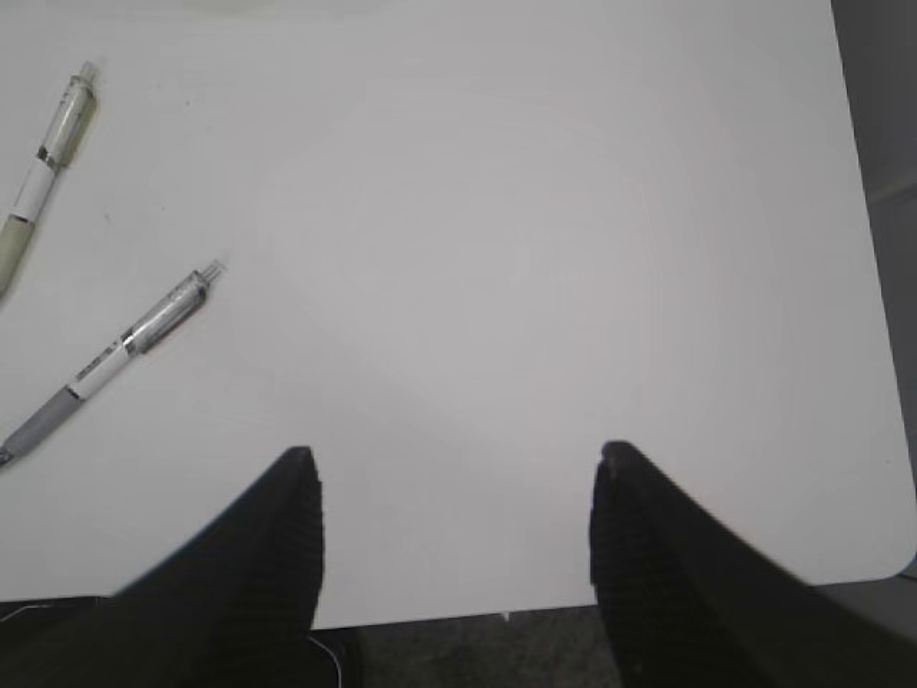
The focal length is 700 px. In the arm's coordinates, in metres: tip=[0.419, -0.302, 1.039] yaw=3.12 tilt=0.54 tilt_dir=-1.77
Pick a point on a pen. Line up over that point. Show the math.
Pen: pixel (189, 294)
Where the gripper would land: (395, 414)
Error right in the image ≈ -0.107 m
Error up in the image ≈ 0.064 m
Image right, in the arm's axes = (cos(yaw), sin(yaw)) = (cos(3.12), sin(3.12)) = (-1.000, 0.022)
Image up, in the arm's axes = (-sin(yaw), cos(yaw)) = (-0.022, -1.000)
Move = error right · image right + error up · image up = -0.107 · (-1.000, 0.022) + 0.064 · (-0.022, -1.000) = (0.106, -0.066) m
Goal = tip + move = (0.419, -0.302) + (0.106, -0.066) = (0.525, -0.368) m
Distance to move = √(0.106² + (-0.066)²) = 0.125 m
Lined up before moving (within 0.02 m)? 0.125 ≥ 0.02, so no
